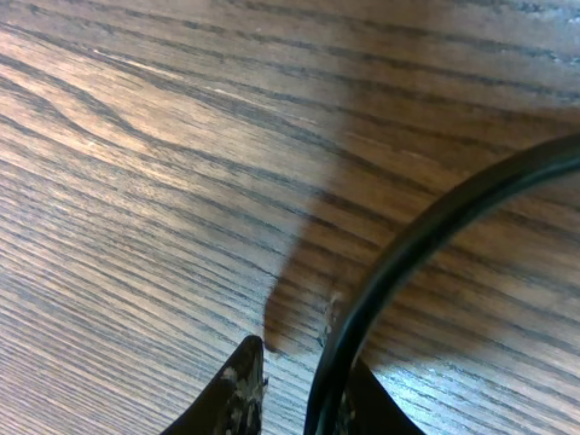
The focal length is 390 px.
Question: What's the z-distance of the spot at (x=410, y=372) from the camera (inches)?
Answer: around 3.6in

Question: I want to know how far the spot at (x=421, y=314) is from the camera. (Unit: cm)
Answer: around 8.5cm

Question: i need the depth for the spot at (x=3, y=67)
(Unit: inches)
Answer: around 3.8in

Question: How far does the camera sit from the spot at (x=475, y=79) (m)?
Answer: around 0.066m

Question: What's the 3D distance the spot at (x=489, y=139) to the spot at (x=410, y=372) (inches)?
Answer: around 2.2in

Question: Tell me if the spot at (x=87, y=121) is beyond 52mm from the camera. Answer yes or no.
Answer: yes

